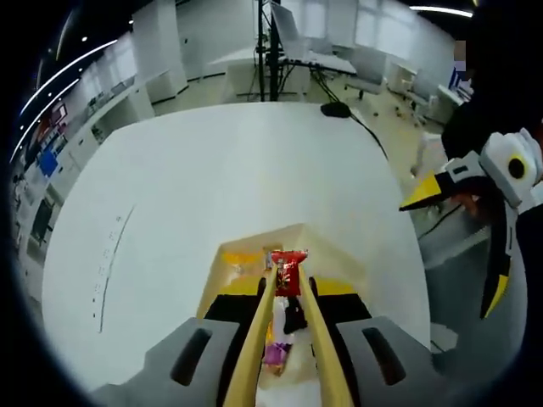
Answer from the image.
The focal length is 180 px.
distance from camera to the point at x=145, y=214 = 11.0 inches
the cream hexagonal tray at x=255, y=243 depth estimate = 9.1 inches
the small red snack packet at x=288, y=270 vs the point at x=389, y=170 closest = the small red snack packet at x=288, y=270
